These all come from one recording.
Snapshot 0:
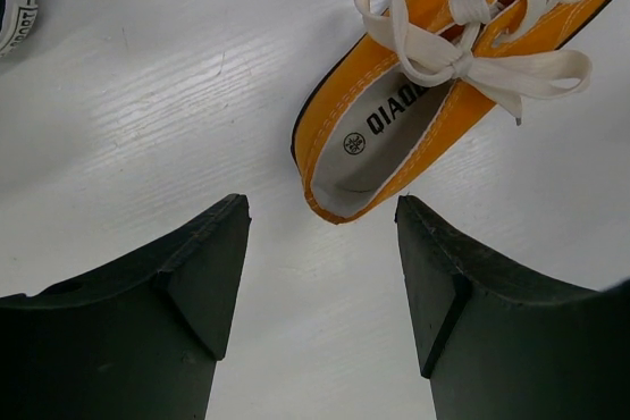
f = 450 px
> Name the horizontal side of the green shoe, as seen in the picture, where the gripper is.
Right
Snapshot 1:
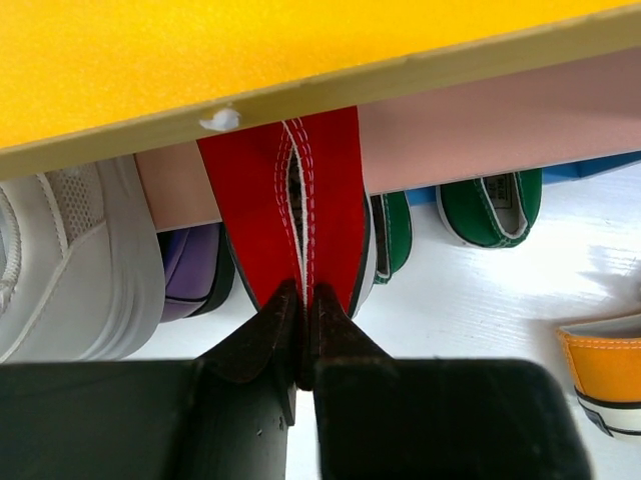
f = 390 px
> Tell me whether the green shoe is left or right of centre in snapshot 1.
Right
